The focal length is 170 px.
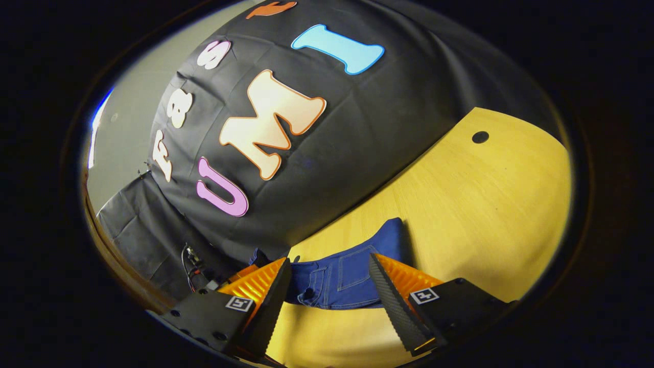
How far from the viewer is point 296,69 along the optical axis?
36.9 cm

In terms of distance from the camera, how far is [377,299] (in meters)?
0.226

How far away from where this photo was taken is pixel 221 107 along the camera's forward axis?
45.6 centimetres

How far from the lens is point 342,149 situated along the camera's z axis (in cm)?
47.9

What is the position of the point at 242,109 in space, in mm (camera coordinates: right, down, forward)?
(-292, -308, 452)

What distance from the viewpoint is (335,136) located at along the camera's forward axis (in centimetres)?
46.1

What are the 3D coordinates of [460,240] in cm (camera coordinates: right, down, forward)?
(23.3, 10.4, 20.1)

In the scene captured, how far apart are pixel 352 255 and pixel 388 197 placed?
0.737 feet

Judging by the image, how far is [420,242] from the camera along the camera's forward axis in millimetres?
276

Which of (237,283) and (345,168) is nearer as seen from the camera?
(237,283)

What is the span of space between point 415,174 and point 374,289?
364mm

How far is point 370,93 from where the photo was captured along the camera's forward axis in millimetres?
375

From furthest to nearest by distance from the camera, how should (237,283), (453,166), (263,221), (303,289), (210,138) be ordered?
(263,221) → (210,138) → (303,289) → (453,166) → (237,283)

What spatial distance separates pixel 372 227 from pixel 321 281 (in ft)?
0.754

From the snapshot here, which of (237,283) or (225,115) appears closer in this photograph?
(237,283)

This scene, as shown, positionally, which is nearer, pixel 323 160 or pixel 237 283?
pixel 237 283

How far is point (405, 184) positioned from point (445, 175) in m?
0.133

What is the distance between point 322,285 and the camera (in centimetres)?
37.0

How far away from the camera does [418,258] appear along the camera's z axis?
9.94 inches

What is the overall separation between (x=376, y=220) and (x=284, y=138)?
0.397 meters

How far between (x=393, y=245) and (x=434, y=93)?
0.484m

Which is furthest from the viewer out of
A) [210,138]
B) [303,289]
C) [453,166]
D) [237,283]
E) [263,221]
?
[263,221]

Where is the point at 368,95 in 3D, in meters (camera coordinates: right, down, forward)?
(0.115, -0.293, 0.378)
